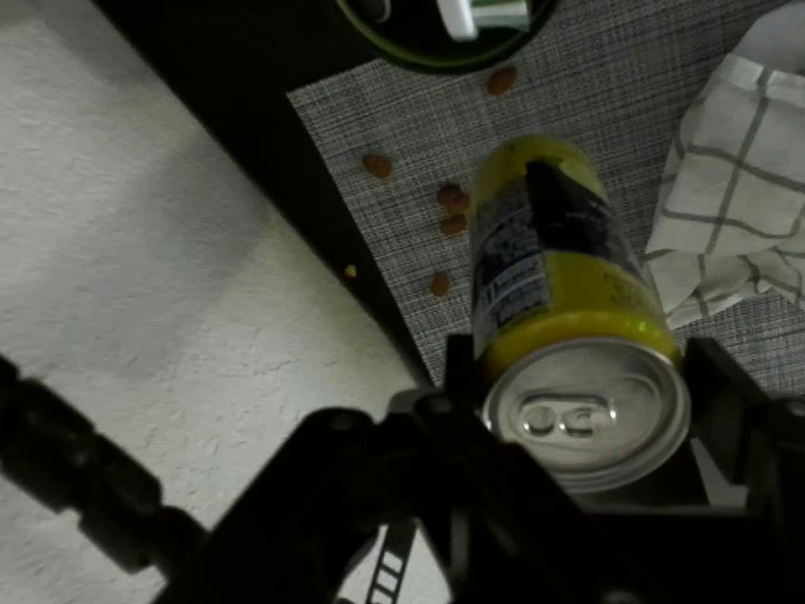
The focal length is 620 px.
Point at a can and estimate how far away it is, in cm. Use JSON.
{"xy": [587, 286], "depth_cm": 15.2}
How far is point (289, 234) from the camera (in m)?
0.39
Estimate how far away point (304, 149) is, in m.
0.36
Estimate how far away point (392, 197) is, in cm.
38.0
